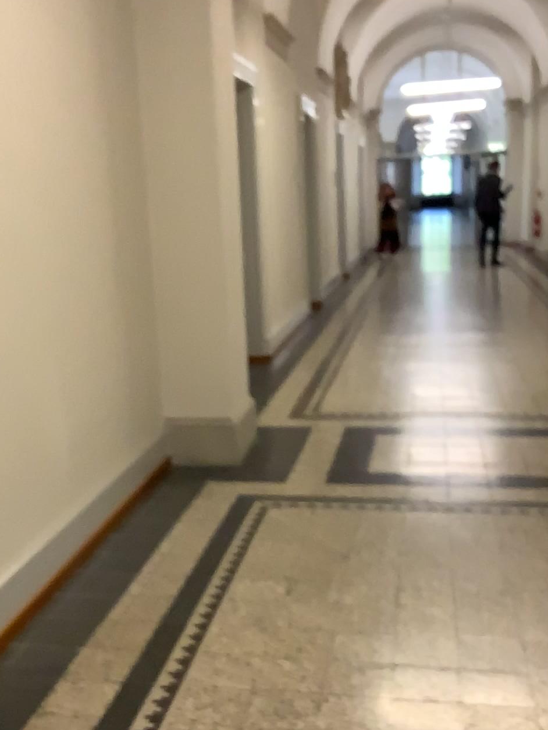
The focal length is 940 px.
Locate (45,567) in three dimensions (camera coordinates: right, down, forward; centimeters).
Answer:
(-86, 76, 348)

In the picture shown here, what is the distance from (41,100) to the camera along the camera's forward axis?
11.9ft

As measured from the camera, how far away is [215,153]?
194 inches

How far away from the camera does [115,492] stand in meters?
4.29

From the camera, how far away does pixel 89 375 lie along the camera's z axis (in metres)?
4.09

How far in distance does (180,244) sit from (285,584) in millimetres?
2130

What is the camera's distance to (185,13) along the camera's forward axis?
15.6 ft

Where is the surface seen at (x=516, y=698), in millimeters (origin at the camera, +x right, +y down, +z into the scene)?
(686, 942, 2661)

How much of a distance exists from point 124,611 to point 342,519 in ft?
4.04

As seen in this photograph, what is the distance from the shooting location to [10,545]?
327 centimetres

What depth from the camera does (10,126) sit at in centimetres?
336

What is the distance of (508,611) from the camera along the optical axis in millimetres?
3212

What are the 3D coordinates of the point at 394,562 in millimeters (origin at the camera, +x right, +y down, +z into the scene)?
(470, 773, 3669)

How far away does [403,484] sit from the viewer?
15.2 feet
